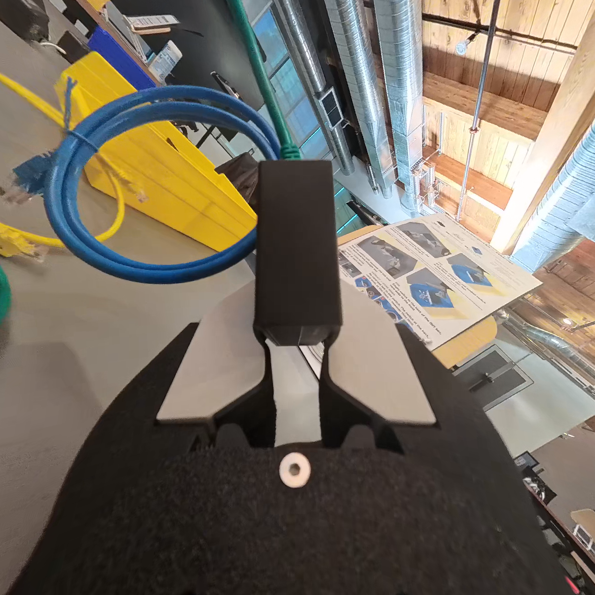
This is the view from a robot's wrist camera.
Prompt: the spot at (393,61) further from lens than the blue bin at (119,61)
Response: yep

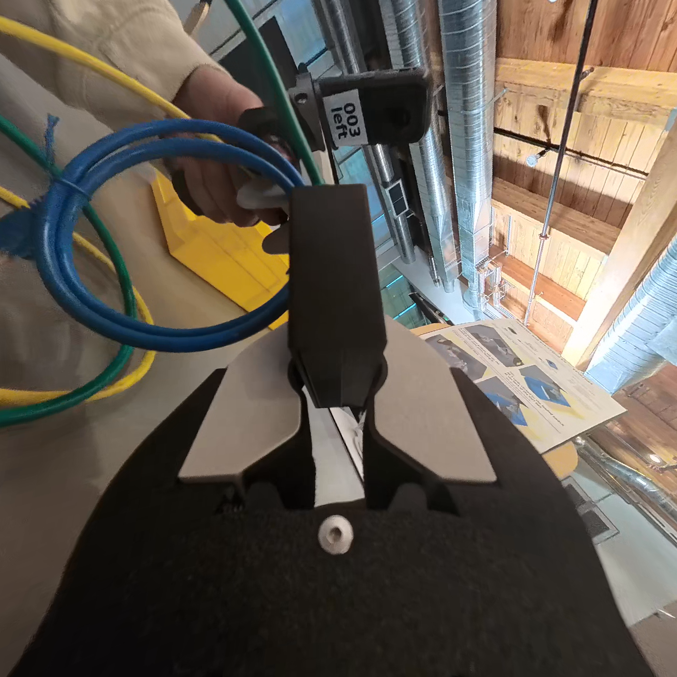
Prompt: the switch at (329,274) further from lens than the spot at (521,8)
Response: nope

